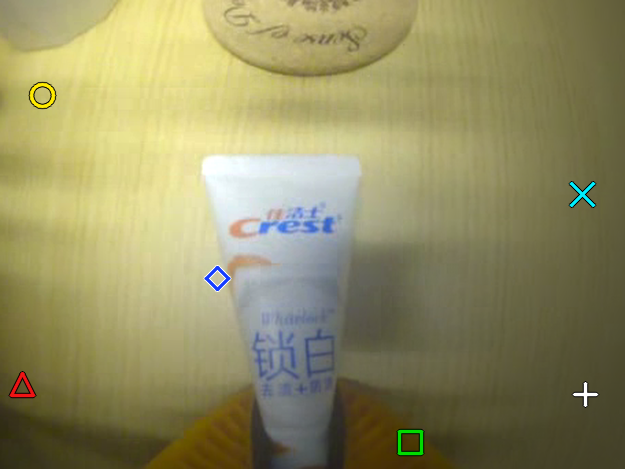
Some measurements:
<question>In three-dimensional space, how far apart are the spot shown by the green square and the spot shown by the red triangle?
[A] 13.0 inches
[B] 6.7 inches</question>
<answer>[B]</answer>
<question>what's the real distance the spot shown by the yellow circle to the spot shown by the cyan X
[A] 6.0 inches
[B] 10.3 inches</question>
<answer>[B]</answer>
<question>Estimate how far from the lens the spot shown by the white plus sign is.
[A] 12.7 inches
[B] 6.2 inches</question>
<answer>[B]</answer>
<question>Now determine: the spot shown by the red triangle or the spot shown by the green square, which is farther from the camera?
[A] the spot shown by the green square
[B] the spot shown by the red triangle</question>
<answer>[B]</answer>
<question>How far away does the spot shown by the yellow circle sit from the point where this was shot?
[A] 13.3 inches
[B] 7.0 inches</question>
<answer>[B]</answer>
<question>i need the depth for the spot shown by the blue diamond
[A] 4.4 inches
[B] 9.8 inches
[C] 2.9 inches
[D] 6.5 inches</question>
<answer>[D]</answer>
